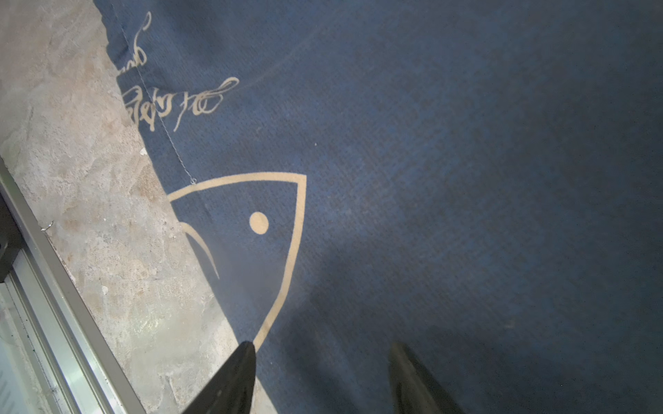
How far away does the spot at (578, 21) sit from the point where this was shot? It's roughly 9.3 cm from the lens.
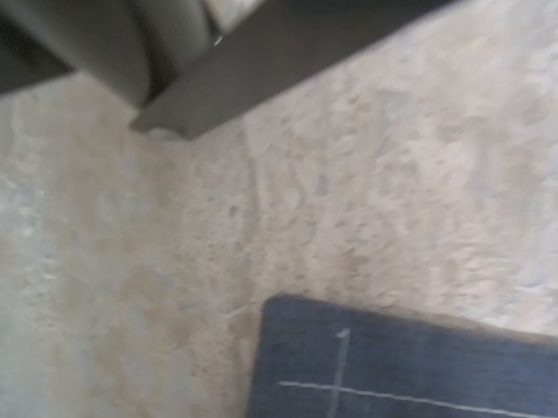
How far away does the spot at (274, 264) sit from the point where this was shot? It's roughly 9.2 cm from the lens.
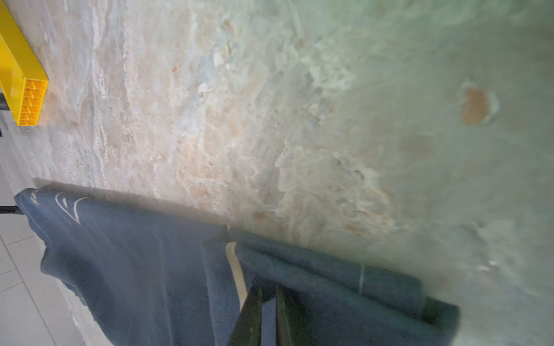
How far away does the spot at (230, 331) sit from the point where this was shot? It's roughly 12.1 cm from the lens.
